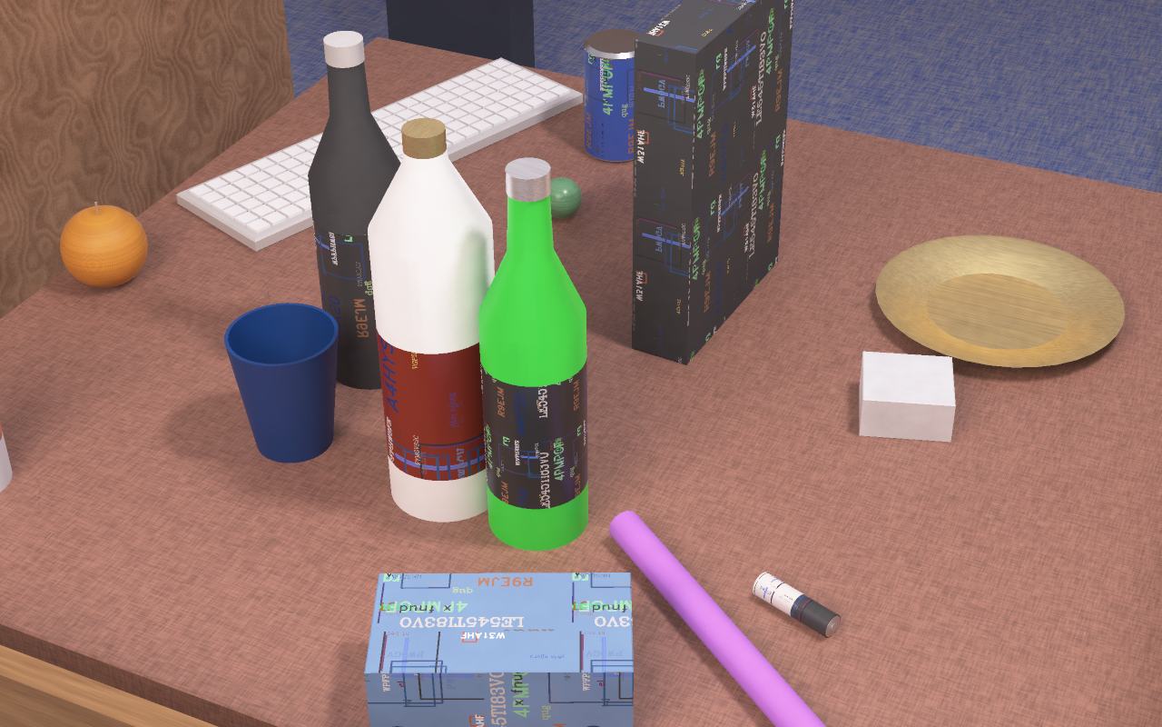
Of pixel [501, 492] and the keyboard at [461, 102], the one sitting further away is the keyboard at [461, 102].
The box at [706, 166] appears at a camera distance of 4.7ft.
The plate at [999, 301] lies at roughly 5.2ft from the camera.
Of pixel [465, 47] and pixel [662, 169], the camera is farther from pixel [465, 47].
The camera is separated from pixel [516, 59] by 11.4ft.
